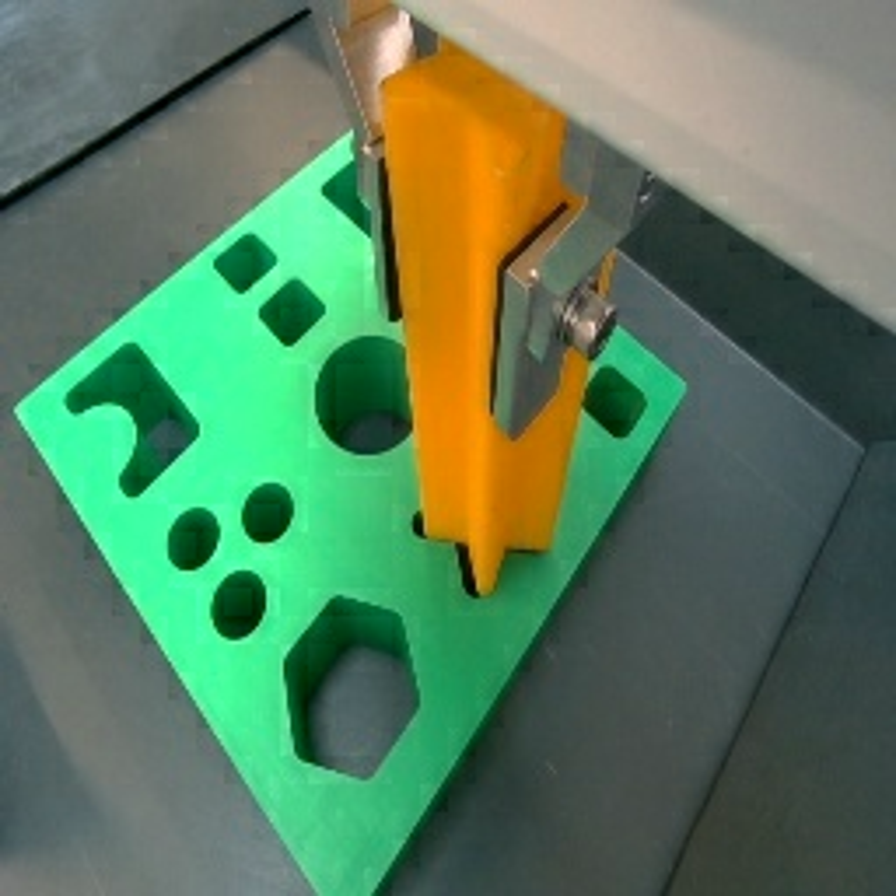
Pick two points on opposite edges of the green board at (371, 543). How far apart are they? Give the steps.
True size ≈ 23.4 cm
Edges: (88, 349), (527, 650)
Size in the image = sqrt((527 - 88)^2 + (650 - 349)^2) = 532 px
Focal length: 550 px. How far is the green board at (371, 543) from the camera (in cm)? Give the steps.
Depth = focal length * true size / size in the image = 550 * 23.4 / 532 = 24.2 cm
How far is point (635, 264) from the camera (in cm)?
36.9
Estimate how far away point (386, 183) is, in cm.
13.4
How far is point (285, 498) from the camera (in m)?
0.247
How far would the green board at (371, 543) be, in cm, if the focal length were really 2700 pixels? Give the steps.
Depth = focal length * true size / size in the image = 2700 * 23.4 / 532 = 118.8 cm
